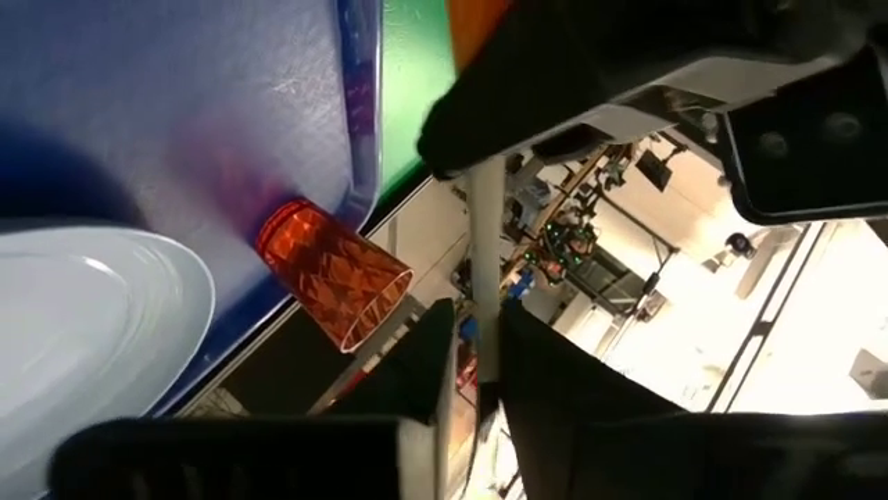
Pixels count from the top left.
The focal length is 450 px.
What's the along-axis gap between the gripper tips and the cup?
=> ~235mm.
Compute the lateral displacement of the plate at (108,292) from the center of the fingertips.
=> Left 215mm.
Find the depth of the plate at (108,292).
=> ~275mm.
Determine the left-right offset of the cup from the fingertips.
=> Left 87mm.
